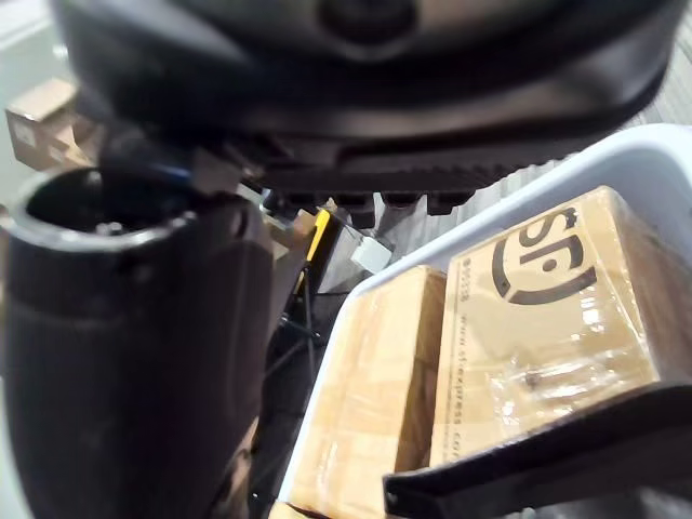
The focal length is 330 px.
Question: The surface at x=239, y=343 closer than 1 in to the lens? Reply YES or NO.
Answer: NO

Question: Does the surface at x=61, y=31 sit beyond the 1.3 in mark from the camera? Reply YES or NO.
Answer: YES

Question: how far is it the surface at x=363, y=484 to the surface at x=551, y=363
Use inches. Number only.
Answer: 6.2

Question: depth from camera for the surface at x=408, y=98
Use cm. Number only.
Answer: 5.2

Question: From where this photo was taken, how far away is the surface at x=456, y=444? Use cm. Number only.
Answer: 19.5

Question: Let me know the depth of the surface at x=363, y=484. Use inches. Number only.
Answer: 9.5

